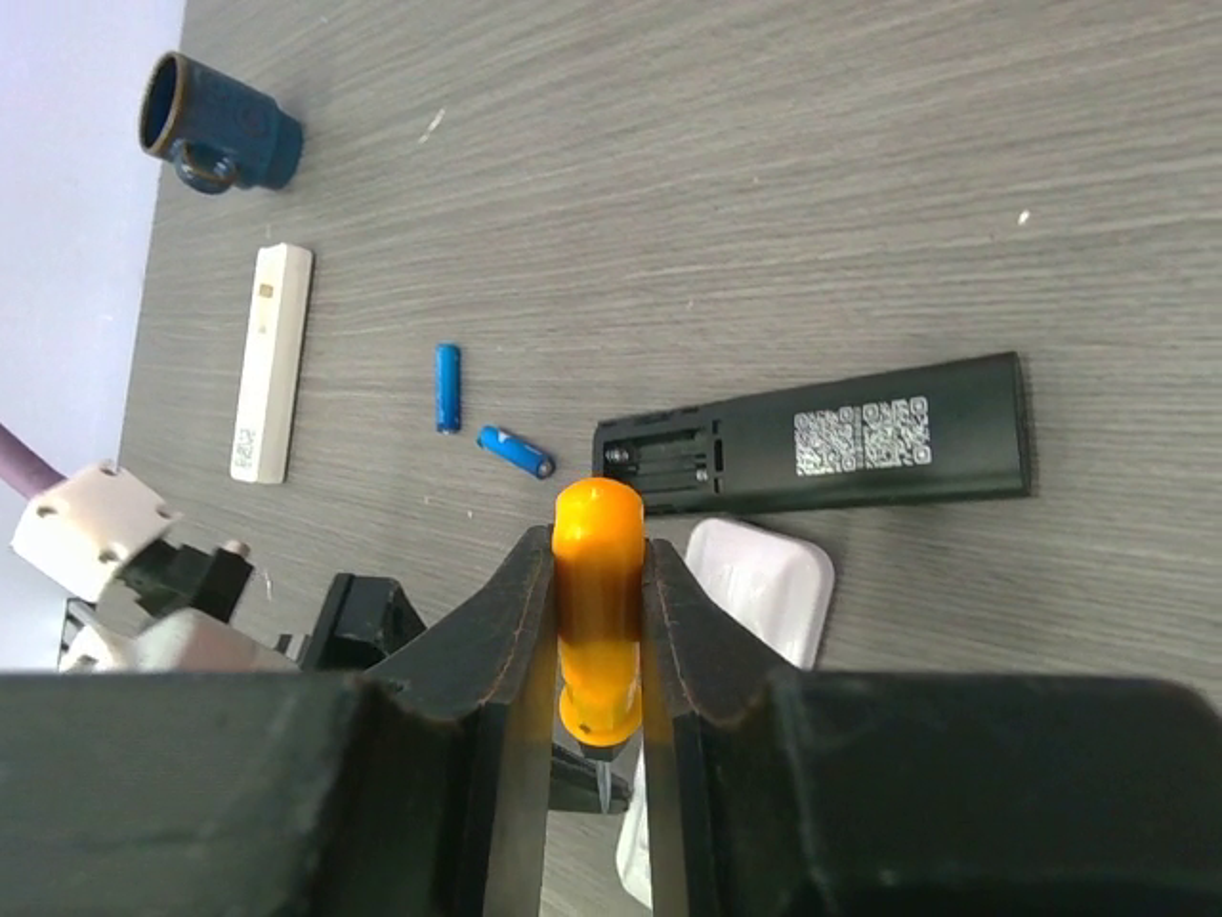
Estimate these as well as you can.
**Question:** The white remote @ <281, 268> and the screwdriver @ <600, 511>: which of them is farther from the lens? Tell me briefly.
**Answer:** The white remote is further.

